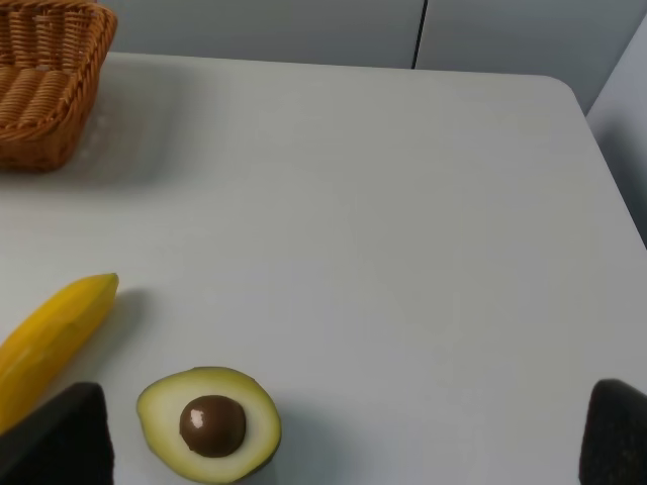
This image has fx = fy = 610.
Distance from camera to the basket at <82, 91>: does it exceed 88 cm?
no

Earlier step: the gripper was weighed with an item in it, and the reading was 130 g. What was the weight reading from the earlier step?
130 g

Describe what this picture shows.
A white table holds a banana, half an avocado with its pit and part of a brown wicker basket, with dark gripper fingers showing at the lower edges.

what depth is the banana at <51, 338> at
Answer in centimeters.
38.2 cm

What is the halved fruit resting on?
The halved fruit is resting on a white table.

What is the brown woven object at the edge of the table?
It is a wicker basket.

